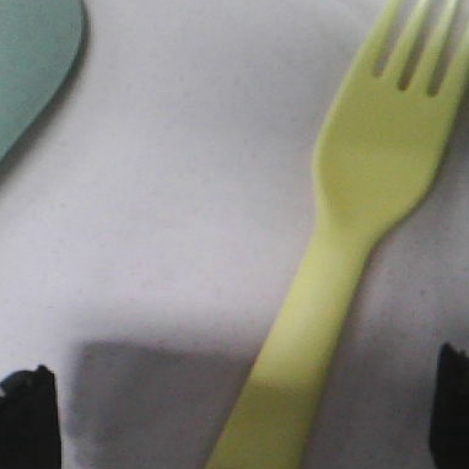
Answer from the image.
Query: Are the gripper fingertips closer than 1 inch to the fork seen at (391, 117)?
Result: no
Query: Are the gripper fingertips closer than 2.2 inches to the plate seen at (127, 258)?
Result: yes
